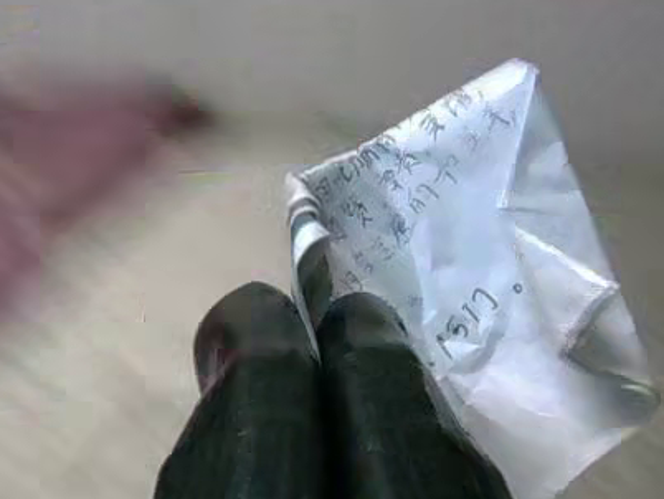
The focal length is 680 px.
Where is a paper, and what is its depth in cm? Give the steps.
Position in the image: (455, 217)
Edges: (393, 128), (580, 472)
Size in the image = √((580 − 393)² + (472 − 128)²) = 392 px
Real size ≈ 6.9 cm
Distance = focal length × real size ÷ size in the image = 680 × 6.9 ÷ 392 = 12.0 cm
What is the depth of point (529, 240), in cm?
11.9
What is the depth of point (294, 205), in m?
0.123
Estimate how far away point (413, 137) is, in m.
0.129
